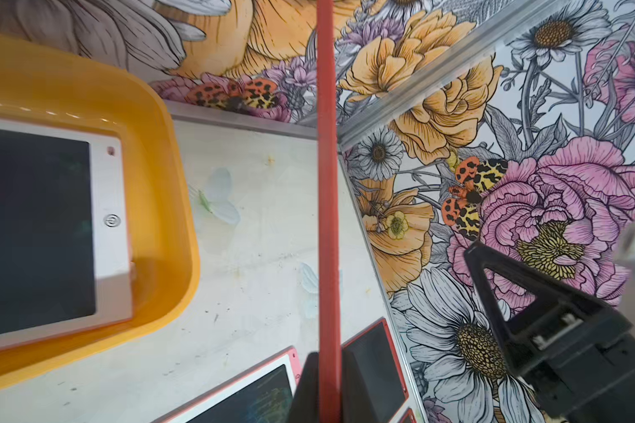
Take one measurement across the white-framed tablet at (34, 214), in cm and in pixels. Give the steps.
Real span ≈ 18.6 cm
Endpoints: (34, 124), (34, 340)
Span in the image = 340 - 124 = 216 px
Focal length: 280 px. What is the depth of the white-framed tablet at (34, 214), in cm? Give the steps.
Depth = focal length · real span / span in the image = 280 · 18.6 / 216 = 24.1 cm
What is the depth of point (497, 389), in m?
0.561
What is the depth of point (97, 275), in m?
0.271
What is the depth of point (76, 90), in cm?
28.2
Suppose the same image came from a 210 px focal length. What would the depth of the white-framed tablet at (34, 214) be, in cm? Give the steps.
Depth = focal length · real span / span in the image = 210 · 18.6 / 216 = 18.1 cm
